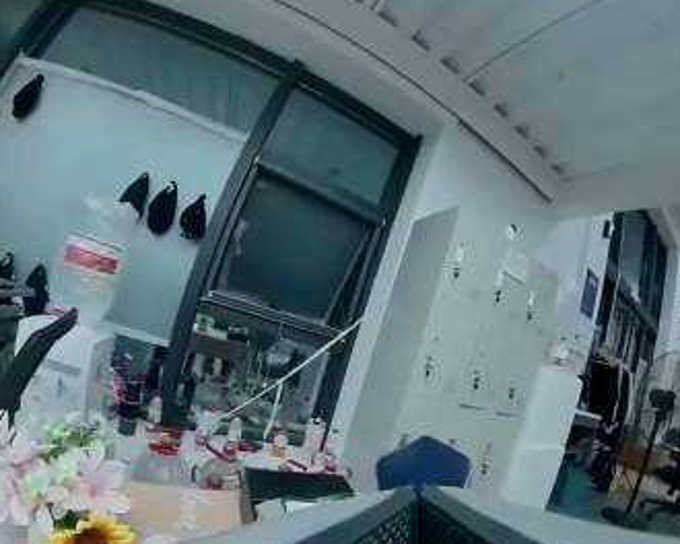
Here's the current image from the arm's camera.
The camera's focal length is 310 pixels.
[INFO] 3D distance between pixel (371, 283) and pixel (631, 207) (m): 2.0
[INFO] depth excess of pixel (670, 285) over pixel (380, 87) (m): 2.0
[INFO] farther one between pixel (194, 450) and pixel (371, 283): pixel (371, 283)
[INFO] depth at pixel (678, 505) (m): 1.2
